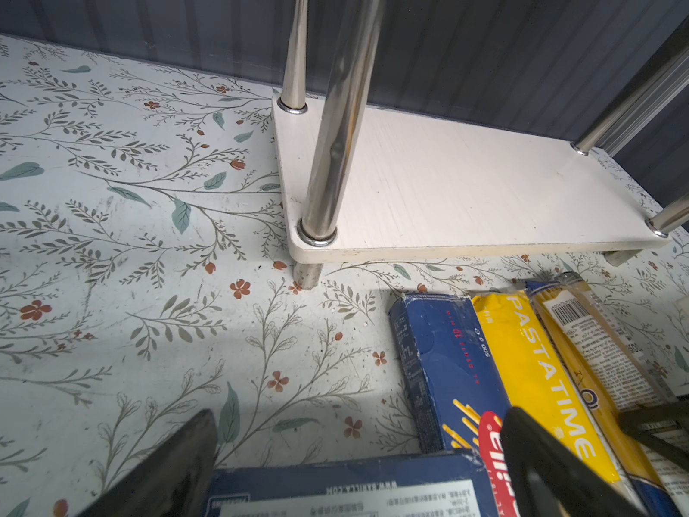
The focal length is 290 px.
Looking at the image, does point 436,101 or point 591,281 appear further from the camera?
point 436,101

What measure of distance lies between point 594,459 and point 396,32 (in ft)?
1.81

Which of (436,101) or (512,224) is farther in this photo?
(436,101)

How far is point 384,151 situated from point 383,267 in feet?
0.37

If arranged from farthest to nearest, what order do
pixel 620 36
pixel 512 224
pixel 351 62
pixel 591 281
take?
pixel 620 36 → pixel 591 281 → pixel 512 224 → pixel 351 62

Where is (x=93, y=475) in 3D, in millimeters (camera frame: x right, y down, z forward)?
(-138, 111, 167)

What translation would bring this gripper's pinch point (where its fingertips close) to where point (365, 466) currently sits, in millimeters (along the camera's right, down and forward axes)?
(6, 37, 37)

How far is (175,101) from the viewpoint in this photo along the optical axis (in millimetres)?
366

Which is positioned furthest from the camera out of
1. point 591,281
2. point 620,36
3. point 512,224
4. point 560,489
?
point 620,36

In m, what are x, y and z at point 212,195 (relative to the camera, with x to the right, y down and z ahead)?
(-0.131, -0.059, 0.298)

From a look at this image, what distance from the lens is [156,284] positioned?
0.23 m

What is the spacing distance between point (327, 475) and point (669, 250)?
685mm

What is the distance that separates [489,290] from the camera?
1.045 ft

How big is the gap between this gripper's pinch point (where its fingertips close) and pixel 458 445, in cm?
13.1

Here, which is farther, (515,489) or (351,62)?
(351,62)

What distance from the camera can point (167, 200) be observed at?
28.2cm

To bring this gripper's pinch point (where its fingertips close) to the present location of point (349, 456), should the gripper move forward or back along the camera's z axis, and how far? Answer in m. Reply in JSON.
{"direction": "forward", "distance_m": 0.104}

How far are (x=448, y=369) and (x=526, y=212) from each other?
7.84 inches

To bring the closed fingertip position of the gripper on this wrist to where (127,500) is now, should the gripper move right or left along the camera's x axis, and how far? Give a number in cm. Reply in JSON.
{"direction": "left", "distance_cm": 4.9}

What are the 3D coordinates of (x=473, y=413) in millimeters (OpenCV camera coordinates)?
(89, 99, 194)

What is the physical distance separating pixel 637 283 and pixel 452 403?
408 millimetres

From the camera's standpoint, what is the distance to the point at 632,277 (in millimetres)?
401

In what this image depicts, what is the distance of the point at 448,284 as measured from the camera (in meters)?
0.31

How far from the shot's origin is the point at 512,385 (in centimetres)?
22.9

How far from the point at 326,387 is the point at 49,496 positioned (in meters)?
0.15

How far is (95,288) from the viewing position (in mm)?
223

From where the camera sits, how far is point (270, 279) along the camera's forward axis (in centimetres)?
26.1
